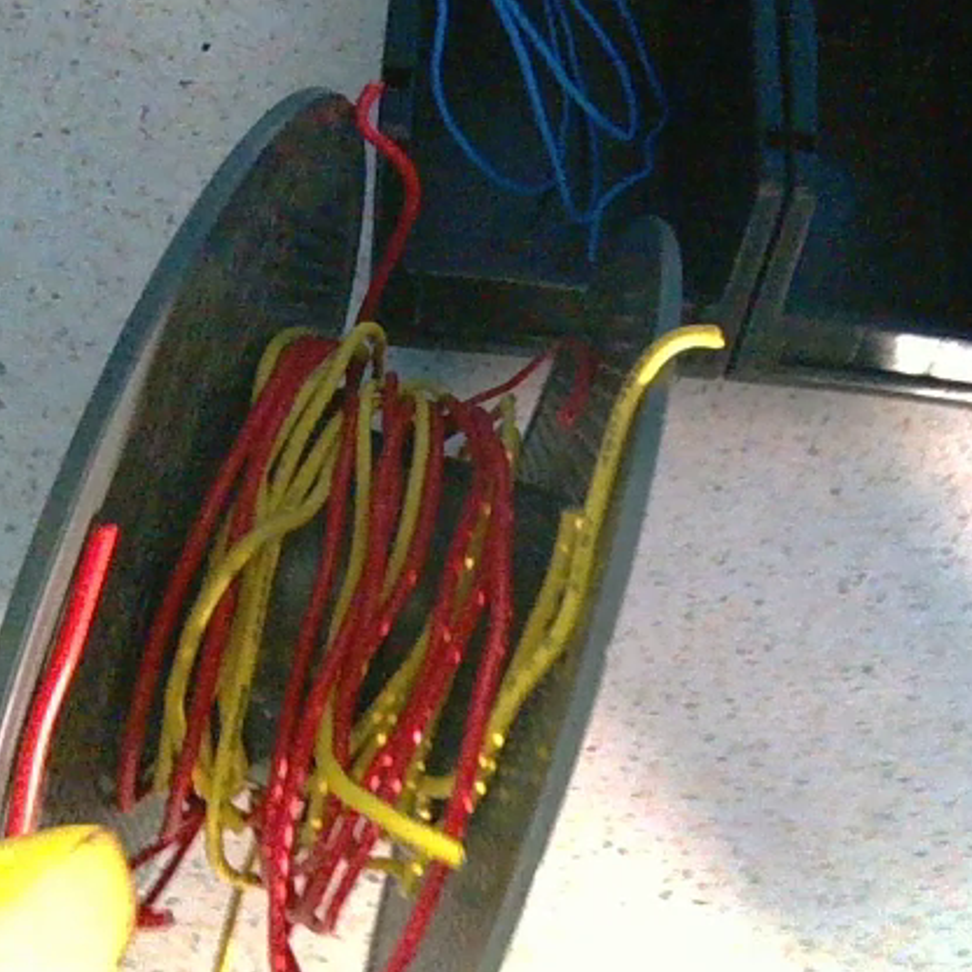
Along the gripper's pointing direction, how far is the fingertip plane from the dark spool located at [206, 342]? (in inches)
2.3in
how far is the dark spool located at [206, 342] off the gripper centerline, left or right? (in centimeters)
left by 5.1cm
